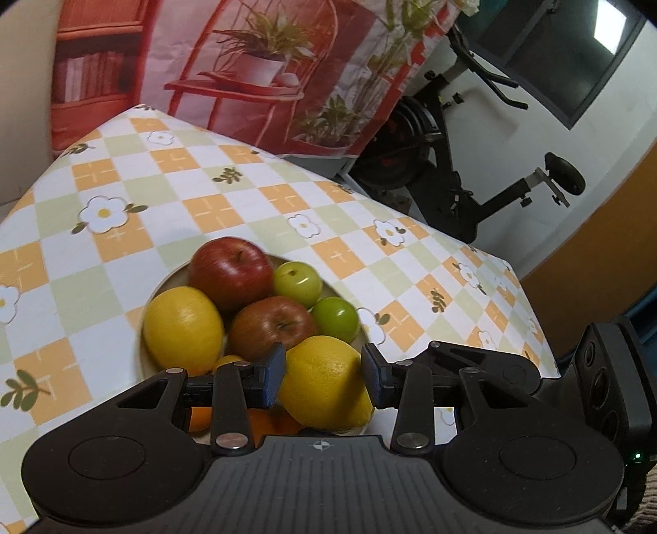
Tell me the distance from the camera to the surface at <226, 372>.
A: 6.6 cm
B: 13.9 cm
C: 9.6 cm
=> C
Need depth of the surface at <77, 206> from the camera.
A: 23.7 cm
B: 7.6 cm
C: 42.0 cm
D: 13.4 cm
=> A
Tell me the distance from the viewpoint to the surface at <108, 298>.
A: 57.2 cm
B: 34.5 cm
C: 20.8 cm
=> C
